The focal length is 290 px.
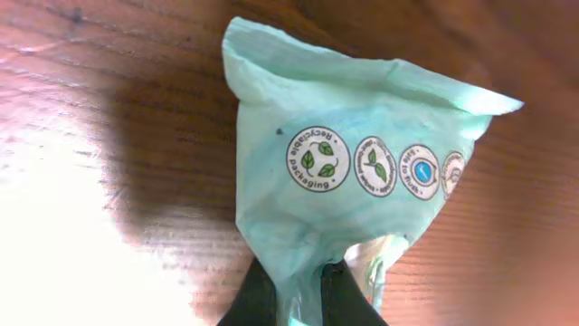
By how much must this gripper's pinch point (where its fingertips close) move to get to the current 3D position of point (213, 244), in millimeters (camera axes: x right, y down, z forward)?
(-24, -7, 4)

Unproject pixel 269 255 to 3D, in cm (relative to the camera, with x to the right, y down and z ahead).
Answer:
(-0.4, 2.4, 7.4)

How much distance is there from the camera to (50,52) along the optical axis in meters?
0.067

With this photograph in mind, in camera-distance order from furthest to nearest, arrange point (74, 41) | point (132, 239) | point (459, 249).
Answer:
point (459, 249) → point (132, 239) → point (74, 41)

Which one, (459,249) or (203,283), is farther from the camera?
(459,249)

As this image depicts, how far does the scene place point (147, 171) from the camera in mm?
83

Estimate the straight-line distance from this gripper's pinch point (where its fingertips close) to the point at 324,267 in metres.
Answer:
0.023

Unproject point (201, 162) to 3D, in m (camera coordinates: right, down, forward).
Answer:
(-0.025, 0.000, 0.087)

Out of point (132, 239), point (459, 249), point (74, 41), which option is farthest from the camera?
point (459, 249)

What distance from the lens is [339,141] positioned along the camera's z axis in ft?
0.248

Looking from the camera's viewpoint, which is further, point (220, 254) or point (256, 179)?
point (220, 254)

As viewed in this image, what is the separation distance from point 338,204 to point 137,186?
5.7 centimetres

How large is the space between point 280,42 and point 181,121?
0.034 m

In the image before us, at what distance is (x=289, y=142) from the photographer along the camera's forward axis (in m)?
0.072

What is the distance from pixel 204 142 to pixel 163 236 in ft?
0.110

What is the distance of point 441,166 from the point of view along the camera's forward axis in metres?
0.090

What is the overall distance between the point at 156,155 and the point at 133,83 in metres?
0.020

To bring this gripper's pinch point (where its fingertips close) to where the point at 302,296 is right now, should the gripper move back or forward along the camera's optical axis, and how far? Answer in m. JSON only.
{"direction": "back", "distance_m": 0.028}

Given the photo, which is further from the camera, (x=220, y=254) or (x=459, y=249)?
(x=459, y=249)

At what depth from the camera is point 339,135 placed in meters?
0.076

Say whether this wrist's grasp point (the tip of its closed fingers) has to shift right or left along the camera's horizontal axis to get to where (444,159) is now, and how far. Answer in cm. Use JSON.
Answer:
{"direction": "right", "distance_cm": 4.9}

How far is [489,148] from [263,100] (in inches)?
4.27

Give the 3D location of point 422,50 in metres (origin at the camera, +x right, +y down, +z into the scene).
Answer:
(0.045, -0.037, 0.098)

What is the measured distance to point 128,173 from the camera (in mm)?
82

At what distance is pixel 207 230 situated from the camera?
0.096 m

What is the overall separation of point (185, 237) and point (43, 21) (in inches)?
2.63

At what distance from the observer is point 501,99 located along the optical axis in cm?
10.5
